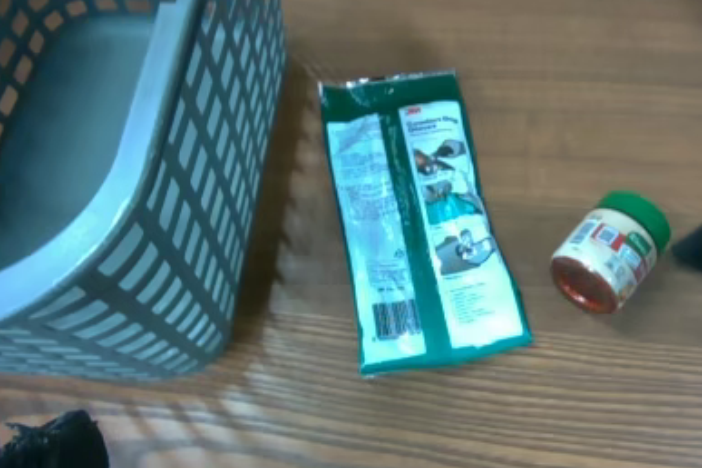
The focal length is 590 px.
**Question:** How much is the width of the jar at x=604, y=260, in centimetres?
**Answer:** roughly 6.4 centimetres

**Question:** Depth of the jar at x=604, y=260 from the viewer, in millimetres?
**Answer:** roughly 443 millimetres

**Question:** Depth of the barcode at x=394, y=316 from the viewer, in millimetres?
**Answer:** roughly 472 millimetres

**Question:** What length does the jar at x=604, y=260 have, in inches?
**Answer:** roughly 3.9 inches

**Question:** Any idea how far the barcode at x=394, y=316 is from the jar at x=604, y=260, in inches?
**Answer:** roughly 6.7 inches

